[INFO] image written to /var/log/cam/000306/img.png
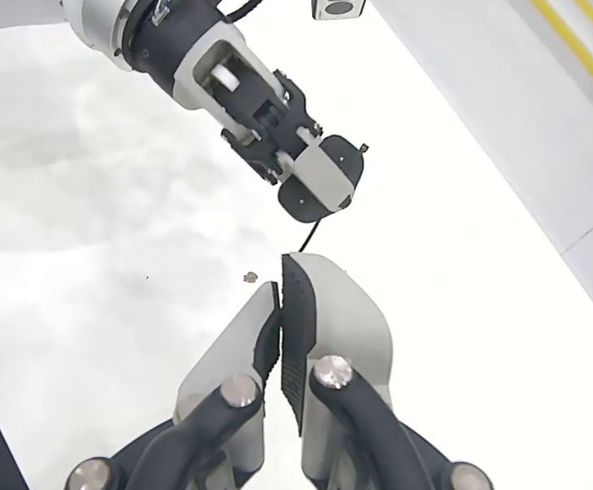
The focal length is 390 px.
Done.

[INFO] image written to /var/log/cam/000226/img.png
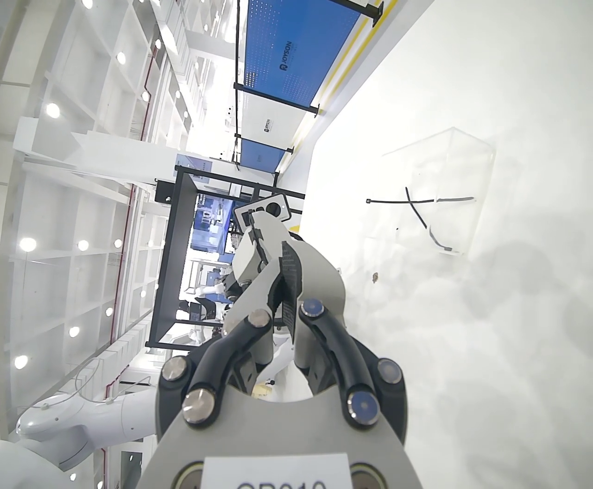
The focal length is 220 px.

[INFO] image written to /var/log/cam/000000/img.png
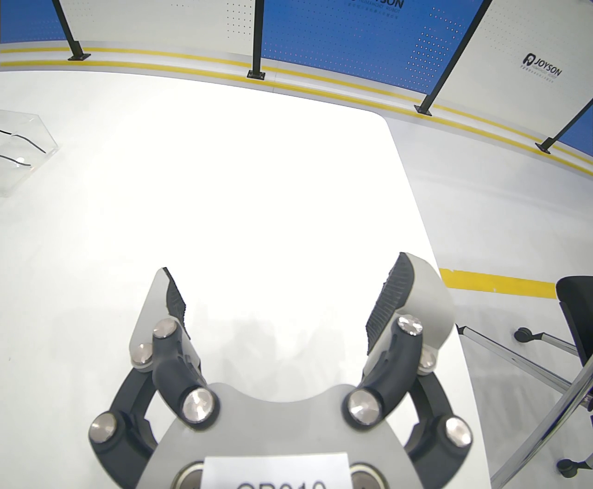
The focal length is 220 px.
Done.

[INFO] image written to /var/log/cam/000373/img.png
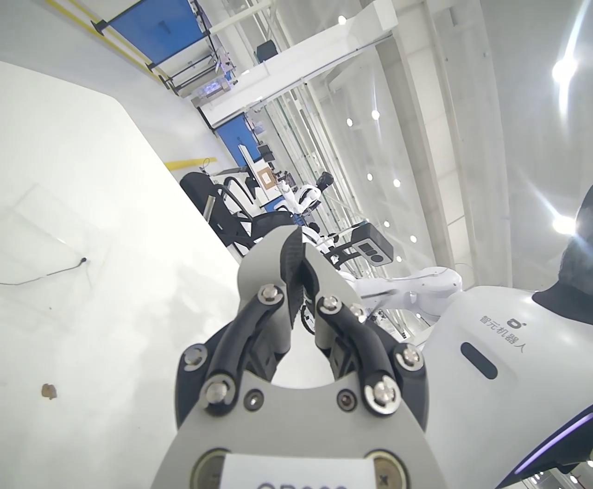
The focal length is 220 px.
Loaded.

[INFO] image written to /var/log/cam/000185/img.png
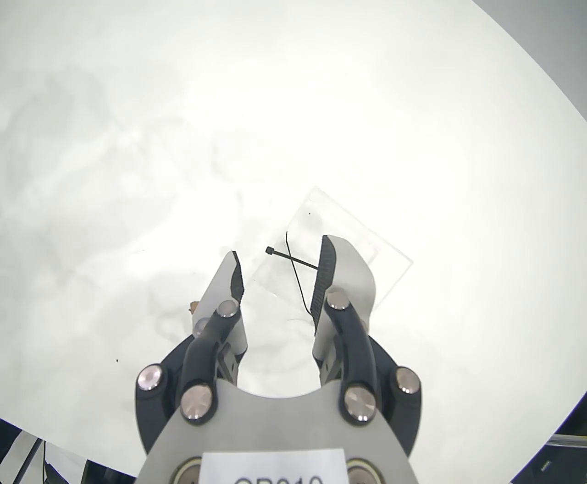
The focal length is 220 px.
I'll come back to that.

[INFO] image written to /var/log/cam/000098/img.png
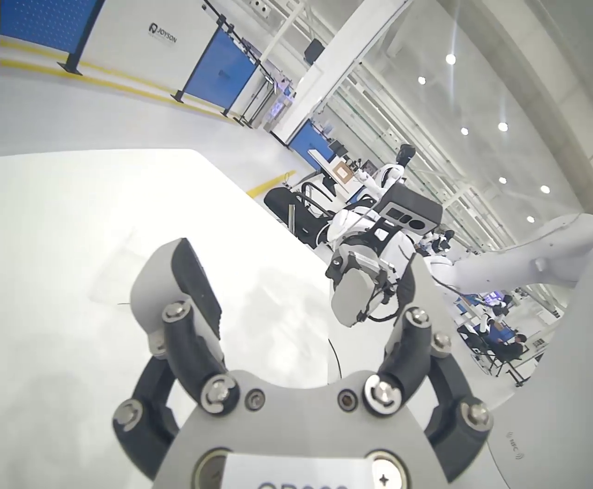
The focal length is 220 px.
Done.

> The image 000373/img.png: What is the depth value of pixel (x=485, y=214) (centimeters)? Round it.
336 cm
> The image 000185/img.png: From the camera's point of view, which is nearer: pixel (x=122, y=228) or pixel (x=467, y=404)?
pixel (x=122, y=228)
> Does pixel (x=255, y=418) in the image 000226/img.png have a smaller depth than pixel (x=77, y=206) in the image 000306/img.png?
yes
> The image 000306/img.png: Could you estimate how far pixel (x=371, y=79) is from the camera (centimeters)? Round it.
50 cm
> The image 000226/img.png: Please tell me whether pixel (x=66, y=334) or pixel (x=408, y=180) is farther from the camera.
pixel (x=66, y=334)
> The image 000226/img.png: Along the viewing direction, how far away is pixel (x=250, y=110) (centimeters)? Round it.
282 cm
